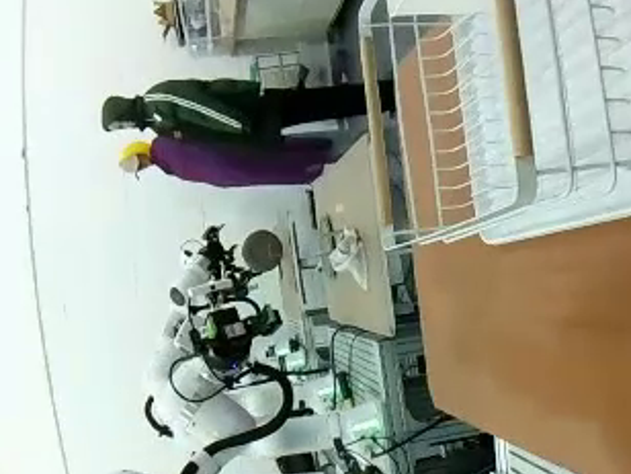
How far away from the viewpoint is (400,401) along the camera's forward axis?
2.133 meters

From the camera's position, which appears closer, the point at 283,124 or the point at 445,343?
the point at 445,343

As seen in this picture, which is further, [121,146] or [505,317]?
[121,146]

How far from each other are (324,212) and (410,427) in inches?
41.09

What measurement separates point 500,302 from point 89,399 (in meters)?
4.250

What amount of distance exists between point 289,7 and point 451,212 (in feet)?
14.490

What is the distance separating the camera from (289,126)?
463.6cm

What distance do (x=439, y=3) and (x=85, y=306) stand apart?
4.440 m

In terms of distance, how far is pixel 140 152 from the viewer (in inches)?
185.40

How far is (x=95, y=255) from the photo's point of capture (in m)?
4.817

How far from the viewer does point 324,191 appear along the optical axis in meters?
2.862

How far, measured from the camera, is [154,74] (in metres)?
5.080

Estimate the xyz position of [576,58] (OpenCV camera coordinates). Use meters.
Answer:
(0.240, -0.174, 0.662)

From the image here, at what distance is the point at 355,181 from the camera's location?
93.85 inches

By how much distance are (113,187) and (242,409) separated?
388.2 centimetres

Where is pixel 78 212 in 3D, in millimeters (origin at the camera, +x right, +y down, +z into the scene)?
(-1586, -192, 4834)

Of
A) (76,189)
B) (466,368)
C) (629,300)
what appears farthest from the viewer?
(76,189)

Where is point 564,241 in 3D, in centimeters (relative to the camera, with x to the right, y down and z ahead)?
(25.0, 0.1, 72.6)

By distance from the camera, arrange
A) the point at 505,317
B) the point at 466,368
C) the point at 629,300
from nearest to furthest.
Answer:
the point at 629,300 → the point at 505,317 → the point at 466,368

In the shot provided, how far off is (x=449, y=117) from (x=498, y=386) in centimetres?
38.5

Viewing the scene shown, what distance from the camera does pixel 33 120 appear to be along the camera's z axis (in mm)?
4836

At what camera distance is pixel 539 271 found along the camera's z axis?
790 mm

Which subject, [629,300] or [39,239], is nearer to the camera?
[629,300]
